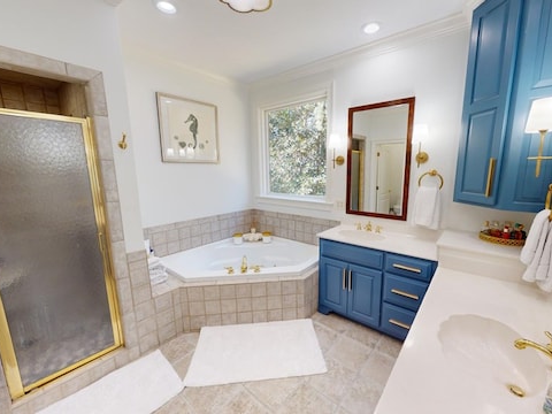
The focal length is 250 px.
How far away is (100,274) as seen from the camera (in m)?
1.86

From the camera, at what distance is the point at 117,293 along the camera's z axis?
6.27ft

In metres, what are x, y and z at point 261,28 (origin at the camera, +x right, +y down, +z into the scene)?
(-0.10, -1.44, 1.99)

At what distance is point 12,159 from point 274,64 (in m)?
2.28

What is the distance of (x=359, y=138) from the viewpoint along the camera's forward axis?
2488 mm

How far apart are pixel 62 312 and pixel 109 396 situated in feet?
2.07

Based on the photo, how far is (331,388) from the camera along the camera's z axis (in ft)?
5.43

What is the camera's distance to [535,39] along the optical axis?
4.01 feet

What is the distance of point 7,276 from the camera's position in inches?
60.7

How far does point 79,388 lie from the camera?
177 centimetres

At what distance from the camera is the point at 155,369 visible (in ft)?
6.29

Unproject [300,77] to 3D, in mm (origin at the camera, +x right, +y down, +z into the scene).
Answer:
(307, -1500, 2836)

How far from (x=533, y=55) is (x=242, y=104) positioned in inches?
113

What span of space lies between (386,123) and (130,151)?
220cm

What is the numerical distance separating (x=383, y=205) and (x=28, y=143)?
2.69m

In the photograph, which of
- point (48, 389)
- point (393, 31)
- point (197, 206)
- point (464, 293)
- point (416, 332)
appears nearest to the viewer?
point (416, 332)

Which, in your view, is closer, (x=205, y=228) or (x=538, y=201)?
(x=538, y=201)

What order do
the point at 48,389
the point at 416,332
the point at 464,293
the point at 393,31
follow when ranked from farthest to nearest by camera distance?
the point at 393,31 > the point at 48,389 > the point at 464,293 > the point at 416,332

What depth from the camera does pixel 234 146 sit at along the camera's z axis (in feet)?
10.9

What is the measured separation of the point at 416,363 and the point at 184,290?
6.45 ft

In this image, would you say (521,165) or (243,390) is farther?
(243,390)

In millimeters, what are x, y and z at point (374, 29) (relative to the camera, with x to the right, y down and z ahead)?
(820, -1462, 1957)

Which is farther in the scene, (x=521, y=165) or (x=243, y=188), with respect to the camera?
(x=243, y=188)
